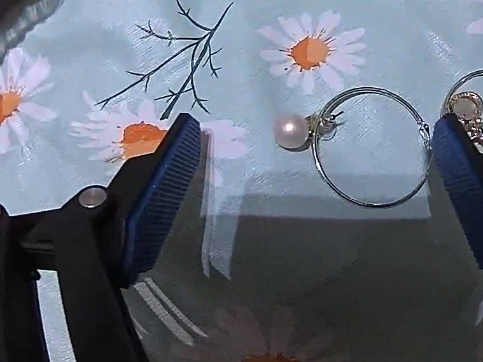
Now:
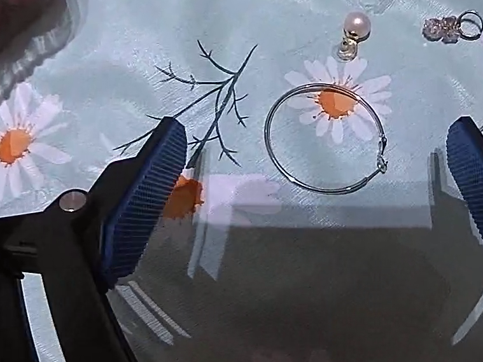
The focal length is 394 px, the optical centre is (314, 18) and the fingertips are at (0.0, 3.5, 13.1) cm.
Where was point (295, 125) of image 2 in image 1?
[266, 76]
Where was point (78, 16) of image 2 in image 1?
out of view
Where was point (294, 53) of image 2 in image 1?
[269, 10]
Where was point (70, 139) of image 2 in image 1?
[56, 97]
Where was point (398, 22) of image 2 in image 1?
out of view
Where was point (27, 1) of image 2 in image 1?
out of view
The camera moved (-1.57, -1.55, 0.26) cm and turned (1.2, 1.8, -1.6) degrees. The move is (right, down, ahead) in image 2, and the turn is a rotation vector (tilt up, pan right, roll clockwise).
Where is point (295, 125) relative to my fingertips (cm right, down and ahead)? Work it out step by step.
Same point in image 1: (266, 76)
Lens distortion: small
Without the rotation = (266, 76) rotated by (-1.2, -1.8, 1.6) degrees = (251, 83)
Disparity in x = 251 − 295 = -44 px
Pixels from centre = 251 − 314 = -63 px
Depth = (focal length × move right − pixels from centre × move ahead) / disparity = (394 × (-1.57) − (-63) × 0.26) / (-44) = (-618.58 − (-16.38)) / (-44) = -602.2 / (-44) = 13.7 cm
Right of the camera ≈ -0.7 cm
Down from the camera ≈ 3.9 cm
Offset = (right, down, depth) − fingertips = (-0.7, 3.9, 13.7) − (0.0, 3.5, 13.1) = (-0.7, 0.4, 0.6) cm
Would the fingertips close on that exact spot? maybe
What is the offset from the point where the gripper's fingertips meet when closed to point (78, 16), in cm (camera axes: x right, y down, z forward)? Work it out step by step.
Same point in image 1: out of view, so can't triangulate
Estimated depth ≈ 15.6 cm
Right of the camera ≈ -10.8 cm
Down from the camera ≈ -0.1 cm
Offset = (right, down, depth) − fingertips = (-10.8, -0.1, 15.6) − (0.0, 3.5, 13.1) = (-10.8, -3.6, 2.5) cm
Would the fingertips close on that exact spot? no
